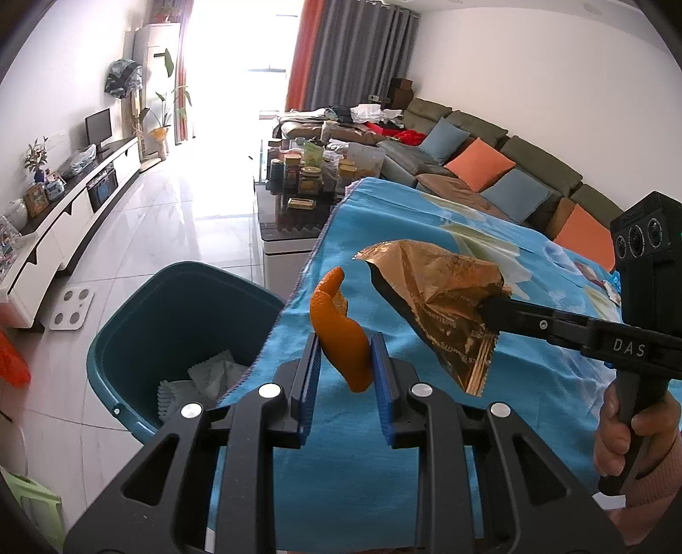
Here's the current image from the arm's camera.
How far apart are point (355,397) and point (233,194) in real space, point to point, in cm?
205.7
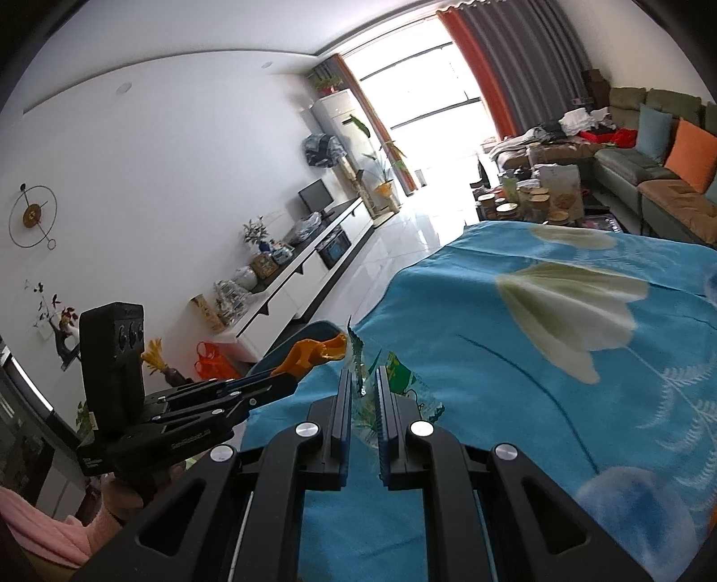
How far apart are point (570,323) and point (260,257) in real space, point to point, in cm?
214.5
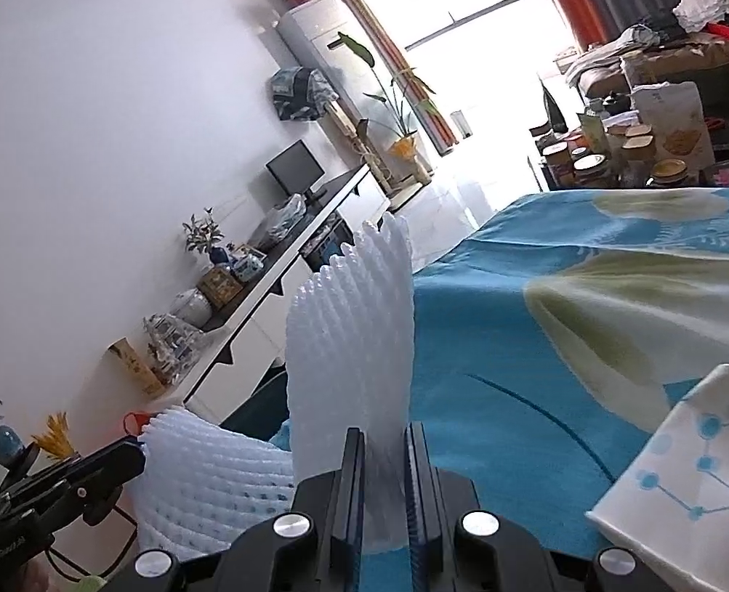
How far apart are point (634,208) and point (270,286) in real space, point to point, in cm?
193.1
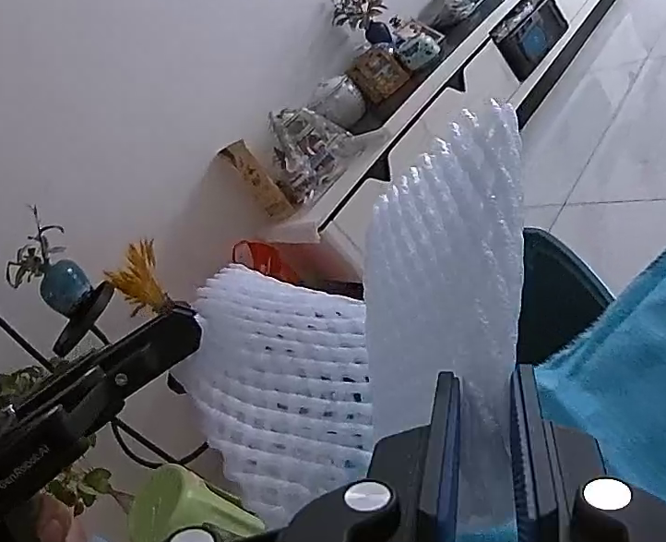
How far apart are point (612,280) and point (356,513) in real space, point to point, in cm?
130.7
